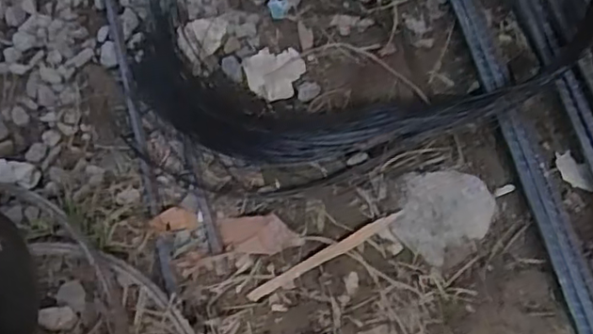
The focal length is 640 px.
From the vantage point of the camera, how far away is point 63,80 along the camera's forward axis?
67.3 centimetres

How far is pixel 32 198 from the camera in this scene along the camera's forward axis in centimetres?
57.4

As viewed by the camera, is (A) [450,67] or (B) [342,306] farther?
(A) [450,67]

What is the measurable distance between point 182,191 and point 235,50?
0.16 m

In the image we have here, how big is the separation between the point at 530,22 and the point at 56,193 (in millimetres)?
496

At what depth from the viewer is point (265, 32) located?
2.231ft

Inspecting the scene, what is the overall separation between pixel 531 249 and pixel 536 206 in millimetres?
41

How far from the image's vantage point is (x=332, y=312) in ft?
1.87

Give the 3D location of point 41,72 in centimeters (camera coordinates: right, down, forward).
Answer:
(-27.0, -10.0, 67.9)

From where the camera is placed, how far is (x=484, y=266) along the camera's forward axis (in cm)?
57.3

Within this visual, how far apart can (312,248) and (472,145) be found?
0.600 feet

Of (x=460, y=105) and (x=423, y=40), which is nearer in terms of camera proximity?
(x=460, y=105)

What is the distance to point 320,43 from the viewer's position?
0.67 metres

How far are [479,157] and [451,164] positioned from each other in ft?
0.09

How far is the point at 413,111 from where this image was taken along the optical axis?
0.63 m

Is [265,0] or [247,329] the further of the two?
[265,0]

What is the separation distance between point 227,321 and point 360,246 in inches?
5.47

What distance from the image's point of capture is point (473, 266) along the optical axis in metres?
0.57

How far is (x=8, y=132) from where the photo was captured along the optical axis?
667 mm

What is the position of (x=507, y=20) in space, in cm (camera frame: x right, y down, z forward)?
(21.9, -15.2, 66.9)

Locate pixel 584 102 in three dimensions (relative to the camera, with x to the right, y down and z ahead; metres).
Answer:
(0.277, -0.063, 0.623)
